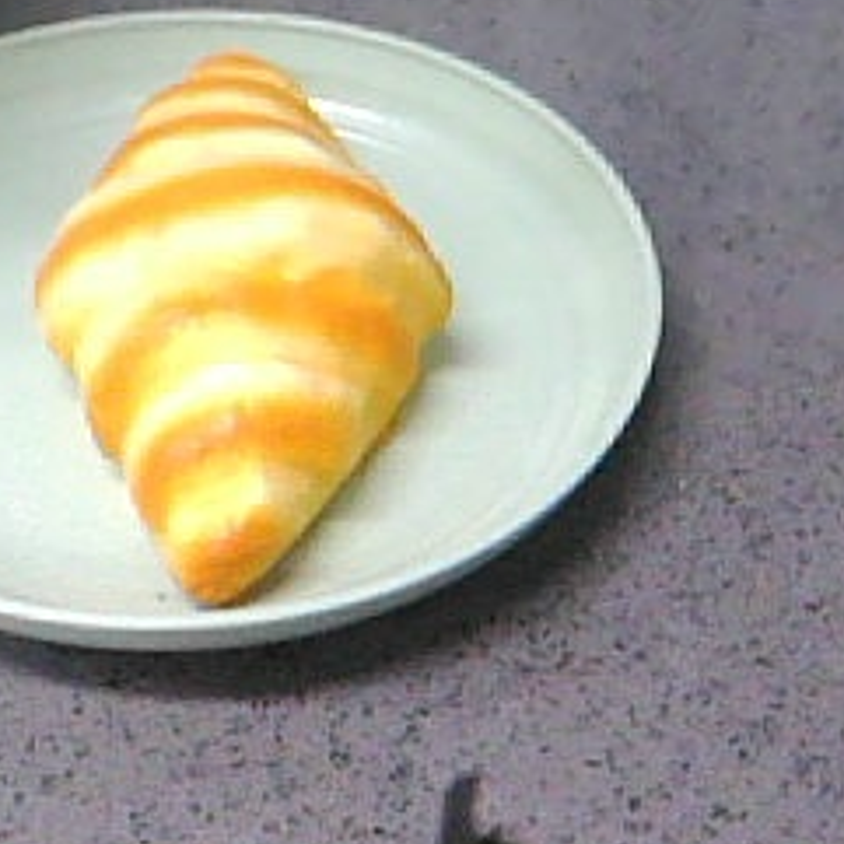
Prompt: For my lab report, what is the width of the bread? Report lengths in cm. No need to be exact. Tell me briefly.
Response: About 7 cm across.

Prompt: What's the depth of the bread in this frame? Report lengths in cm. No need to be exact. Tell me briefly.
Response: The bread sits about 33 cm away.

